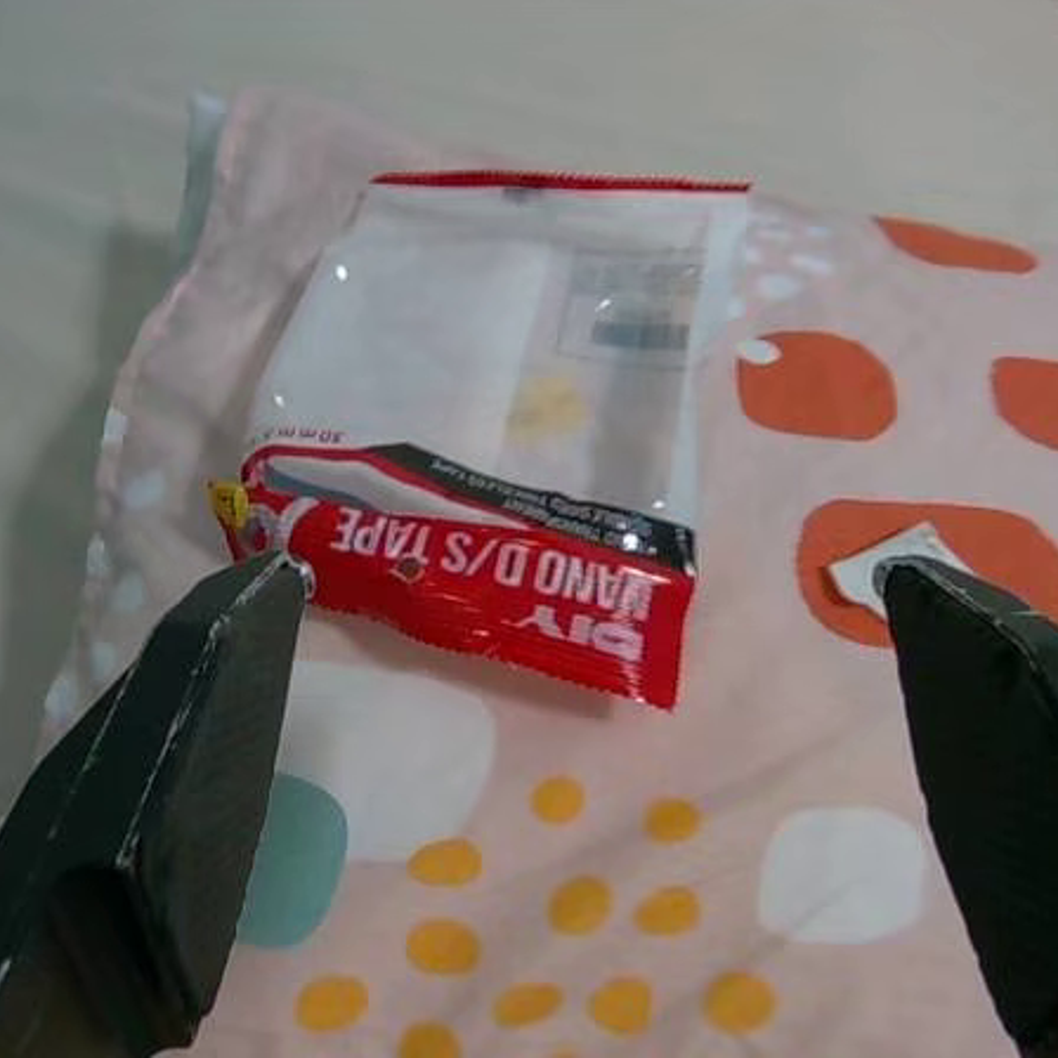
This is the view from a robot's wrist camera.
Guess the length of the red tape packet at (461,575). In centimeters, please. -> My estimate is 12.3 centimeters.
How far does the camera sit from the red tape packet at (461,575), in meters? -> About 0.228 meters.
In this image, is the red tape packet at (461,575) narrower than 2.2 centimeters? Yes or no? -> No
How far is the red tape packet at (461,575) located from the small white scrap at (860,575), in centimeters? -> About 11.2 centimeters.
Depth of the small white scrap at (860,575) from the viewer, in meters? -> Its depth is about 0.260 meters.
